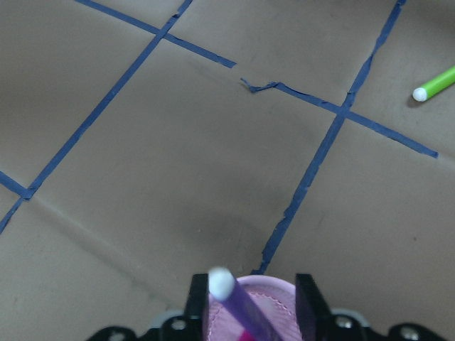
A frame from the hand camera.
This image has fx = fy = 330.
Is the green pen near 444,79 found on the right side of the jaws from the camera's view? yes
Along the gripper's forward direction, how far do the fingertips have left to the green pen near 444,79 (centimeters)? 20.4 cm
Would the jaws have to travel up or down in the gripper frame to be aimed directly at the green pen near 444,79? up
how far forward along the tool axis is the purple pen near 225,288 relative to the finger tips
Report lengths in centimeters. 2.2 cm
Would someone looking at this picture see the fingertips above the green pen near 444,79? no
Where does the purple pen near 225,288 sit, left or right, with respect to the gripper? left
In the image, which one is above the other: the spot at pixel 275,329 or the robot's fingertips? the robot's fingertips
